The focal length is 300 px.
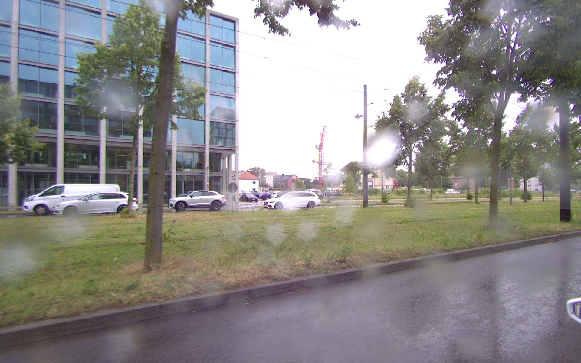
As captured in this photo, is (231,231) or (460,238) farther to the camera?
(231,231)

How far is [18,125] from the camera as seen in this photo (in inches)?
884

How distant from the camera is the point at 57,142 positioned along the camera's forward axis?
3127 cm

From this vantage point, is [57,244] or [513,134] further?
[513,134]

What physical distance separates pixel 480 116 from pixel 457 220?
2158cm

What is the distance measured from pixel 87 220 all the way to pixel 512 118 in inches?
1690

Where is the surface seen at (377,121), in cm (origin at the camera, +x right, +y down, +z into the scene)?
(675, -476, 2375)

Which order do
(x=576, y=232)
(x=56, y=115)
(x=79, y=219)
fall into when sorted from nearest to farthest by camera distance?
1. (x=576, y=232)
2. (x=79, y=219)
3. (x=56, y=115)

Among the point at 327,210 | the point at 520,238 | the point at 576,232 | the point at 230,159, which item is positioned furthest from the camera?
the point at 230,159

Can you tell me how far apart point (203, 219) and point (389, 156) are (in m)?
30.5

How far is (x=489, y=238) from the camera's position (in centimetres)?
727

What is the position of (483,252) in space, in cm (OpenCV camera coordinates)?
(440, 153, 686)

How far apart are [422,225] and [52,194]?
2155 centimetres

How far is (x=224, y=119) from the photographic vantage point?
4057cm

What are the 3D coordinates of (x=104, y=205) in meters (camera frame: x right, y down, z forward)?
(-11.28, 1.24, 17.90)

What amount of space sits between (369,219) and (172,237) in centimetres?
777

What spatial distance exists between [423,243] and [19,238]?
10248mm

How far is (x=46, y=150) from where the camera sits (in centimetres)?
4025

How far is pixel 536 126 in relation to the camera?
32.9 meters

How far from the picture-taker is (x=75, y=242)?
292 inches

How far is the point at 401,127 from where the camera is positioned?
889 inches

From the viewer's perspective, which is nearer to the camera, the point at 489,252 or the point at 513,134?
the point at 489,252

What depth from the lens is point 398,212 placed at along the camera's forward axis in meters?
15.2
